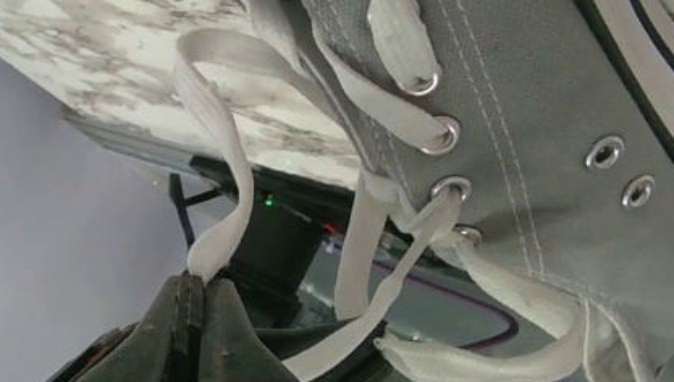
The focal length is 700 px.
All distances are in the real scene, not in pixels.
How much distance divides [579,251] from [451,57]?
0.067 metres

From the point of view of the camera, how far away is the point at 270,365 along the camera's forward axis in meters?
0.092

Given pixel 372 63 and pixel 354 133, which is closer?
pixel 372 63

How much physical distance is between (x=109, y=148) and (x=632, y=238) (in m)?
0.619

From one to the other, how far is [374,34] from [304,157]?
0.300m

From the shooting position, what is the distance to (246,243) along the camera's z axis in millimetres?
509

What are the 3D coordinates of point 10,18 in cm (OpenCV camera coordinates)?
(-21.5, -11.4, 43.8)

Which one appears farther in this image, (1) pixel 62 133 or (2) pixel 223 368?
(1) pixel 62 133

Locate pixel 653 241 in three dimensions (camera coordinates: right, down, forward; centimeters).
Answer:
(7.6, 1.3, 18.4)

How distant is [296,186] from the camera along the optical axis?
0.502 m

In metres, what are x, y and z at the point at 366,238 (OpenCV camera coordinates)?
(0.007, 0.012, 0.185)

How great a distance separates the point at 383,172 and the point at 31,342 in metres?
0.651

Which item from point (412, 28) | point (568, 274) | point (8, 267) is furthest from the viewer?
point (8, 267)

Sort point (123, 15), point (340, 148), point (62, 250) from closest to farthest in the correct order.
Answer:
point (123, 15), point (340, 148), point (62, 250)

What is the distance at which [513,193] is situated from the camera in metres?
0.166

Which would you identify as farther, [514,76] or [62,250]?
[62,250]

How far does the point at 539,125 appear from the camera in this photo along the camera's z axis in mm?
153

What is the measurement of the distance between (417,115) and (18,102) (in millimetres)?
591

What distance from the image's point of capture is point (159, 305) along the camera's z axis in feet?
0.381

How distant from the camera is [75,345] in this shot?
2.457 ft

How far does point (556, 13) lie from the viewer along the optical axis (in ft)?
0.451

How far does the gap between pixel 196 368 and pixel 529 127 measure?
0.092m

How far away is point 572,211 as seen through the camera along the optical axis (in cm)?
17.0
